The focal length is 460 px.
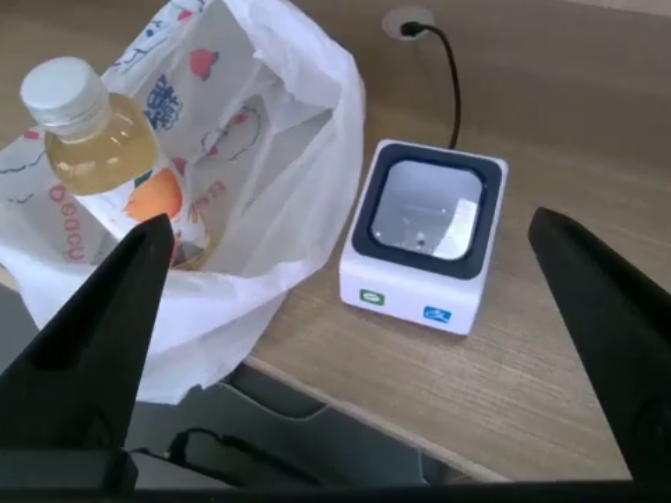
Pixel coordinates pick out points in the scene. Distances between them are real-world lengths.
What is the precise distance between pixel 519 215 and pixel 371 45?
25.8 centimetres

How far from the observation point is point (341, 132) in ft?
1.273

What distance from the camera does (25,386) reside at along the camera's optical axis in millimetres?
69

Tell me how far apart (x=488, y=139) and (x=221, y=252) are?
0.848 feet

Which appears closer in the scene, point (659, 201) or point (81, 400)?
point (81, 400)

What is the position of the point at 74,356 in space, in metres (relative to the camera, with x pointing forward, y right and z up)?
(0.080, -0.047, -0.019)

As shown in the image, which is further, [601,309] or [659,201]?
[659,201]

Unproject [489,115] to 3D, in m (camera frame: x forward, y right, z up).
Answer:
(0.438, 0.145, 0.128)

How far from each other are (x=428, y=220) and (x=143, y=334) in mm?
241

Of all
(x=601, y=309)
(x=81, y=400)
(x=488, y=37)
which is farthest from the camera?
(x=488, y=37)

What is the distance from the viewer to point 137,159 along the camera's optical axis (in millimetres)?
264

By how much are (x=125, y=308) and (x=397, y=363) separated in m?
0.263

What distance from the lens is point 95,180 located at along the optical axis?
0.257m

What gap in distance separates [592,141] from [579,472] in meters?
0.275

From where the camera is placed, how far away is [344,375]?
0.326 m

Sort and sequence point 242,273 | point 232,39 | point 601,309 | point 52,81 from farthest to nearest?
point 232,39
point 242,273
point 52,81
point 601,309

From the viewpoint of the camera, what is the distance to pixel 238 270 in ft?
1.181

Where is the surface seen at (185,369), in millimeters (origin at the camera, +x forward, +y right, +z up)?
(326, -108, -85)

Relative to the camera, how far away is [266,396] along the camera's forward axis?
101.9 centimetres

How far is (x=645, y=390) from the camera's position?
0.081 metres

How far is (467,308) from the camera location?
0.977ft

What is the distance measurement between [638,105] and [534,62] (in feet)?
0.341

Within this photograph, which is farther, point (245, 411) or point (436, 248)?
point (245, 411)
